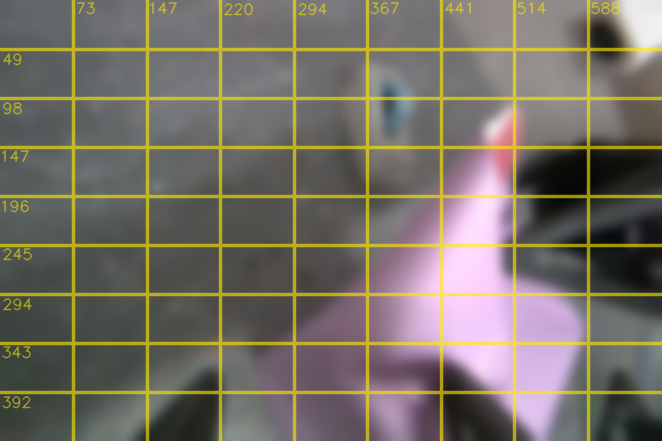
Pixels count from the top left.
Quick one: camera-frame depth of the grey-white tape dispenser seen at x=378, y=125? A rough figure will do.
About 289mm from the camera.
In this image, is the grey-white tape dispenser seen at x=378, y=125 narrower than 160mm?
yes
